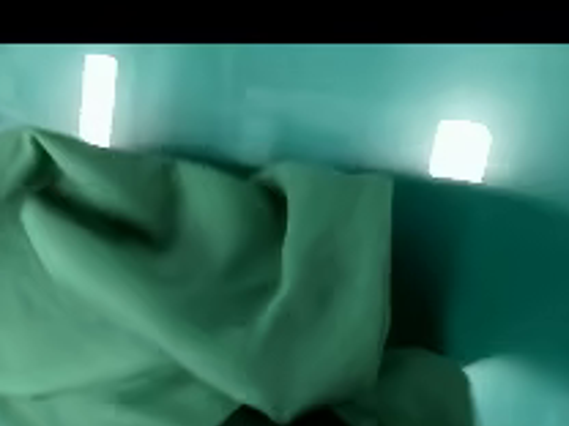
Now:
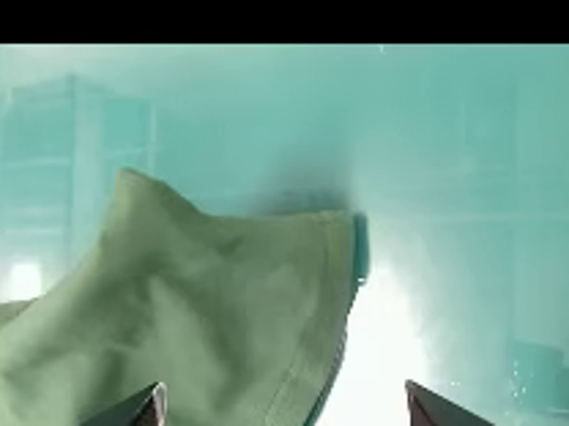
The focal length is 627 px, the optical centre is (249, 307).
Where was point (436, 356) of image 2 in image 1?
out of view
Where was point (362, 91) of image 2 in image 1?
out of view
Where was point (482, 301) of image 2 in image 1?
out of view
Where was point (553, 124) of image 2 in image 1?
out of view
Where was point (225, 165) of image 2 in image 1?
out of view
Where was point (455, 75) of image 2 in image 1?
out of view
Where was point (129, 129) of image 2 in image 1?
out of view
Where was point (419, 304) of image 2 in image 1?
out of view
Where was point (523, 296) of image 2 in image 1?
out of view
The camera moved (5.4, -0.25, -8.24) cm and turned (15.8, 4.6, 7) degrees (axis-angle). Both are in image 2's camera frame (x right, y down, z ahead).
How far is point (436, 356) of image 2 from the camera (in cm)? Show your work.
In image 1: out of view, so can't triangulate
Depth by eye ≈ 31.2 cm
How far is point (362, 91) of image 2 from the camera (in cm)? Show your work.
In image 1: out of view, so can't triangulate
Depth by eye ≈ 33.2 cm
